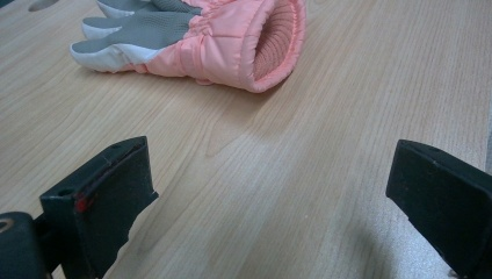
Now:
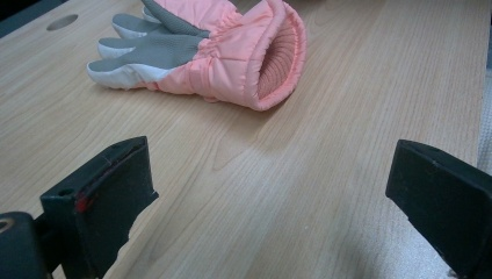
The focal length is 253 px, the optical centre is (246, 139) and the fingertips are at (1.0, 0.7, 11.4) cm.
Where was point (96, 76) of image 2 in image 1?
[81, 58]
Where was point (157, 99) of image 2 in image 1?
[146, 82]
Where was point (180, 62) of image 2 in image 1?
[170, 42]
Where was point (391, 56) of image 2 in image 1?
[395, 35]
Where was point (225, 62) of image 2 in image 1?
[218, 39]
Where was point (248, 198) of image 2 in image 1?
[244, 185]
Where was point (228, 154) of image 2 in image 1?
[222, 139]
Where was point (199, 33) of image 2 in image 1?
[190, 10]
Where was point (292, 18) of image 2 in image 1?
out of view
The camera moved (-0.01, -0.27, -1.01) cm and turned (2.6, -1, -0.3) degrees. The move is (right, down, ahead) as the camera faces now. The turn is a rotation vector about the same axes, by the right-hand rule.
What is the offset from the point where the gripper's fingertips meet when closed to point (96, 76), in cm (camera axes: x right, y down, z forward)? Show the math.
Same point in image 1: (81, 58)
Lens distortion: small
Without the rotation = (81, 58) rotated by (-2.6, 1, 0.3) degrees = (90, 70)
Parallax in x = 90 - 96 = -6 px, too small to triangulate
Depth ≈ 22.6 cm
Right of the camera = (x - centre x) * depth / focal length = (96 - 246) * 22.6 / 253 = -13.4 cm
Down from the camera = (y - centre y) * depth / focal length = (76 - 139) * 22.6 / 253 = -5.6 cm
Offset = (right, down, depth) - fingertips = (-13.4, -5.6, 22.6) - (1.0, 0.7, 11.4) = (-14.4, -6.3, 11.2) cm
Would closing now pinch that exact spot? no
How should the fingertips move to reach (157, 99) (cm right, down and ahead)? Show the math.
Same point in image 1: (146, 82)
Lens distortion: small
Without the rotation = (146, 82) rotated by (-2.6, 1, 0.3) degrees = (152, 94)
Parallax in x = 152 - 157 = -5 px, too small to triangulate
Depth ≈ 21.6 cm
Right of the camera = (x - centre x) * depth / focal length = (157 - 246) * 21.6 / 253 = -7.6 cm
Down from the camera = (y - centre y) * depth / focal length = (99 - 139) * 21.6 / 253 = -3.4 cm
Offset = (right, down, depth) - fingertips = (-7.6, -3.4, 21.6) - (1.0, 0.7, 11.4) = (-8.6, -4.1, 10.2) cm
Would closing now pinch that exact spot? no
